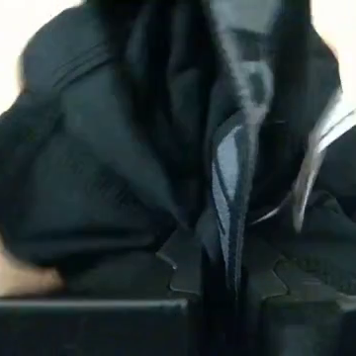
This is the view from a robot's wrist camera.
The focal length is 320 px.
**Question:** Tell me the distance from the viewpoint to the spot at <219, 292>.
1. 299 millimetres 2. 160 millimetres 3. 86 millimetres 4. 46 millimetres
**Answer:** 3

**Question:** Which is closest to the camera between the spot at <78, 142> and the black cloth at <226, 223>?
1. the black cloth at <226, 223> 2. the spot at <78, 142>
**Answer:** 1

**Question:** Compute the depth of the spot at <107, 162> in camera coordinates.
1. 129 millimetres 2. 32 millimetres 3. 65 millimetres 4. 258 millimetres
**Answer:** 1

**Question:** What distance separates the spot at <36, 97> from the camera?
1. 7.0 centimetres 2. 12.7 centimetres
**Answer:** 2

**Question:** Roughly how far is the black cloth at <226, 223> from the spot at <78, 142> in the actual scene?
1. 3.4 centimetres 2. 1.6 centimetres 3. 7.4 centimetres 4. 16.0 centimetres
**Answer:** 3

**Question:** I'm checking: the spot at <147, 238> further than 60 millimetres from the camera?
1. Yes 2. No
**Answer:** 1

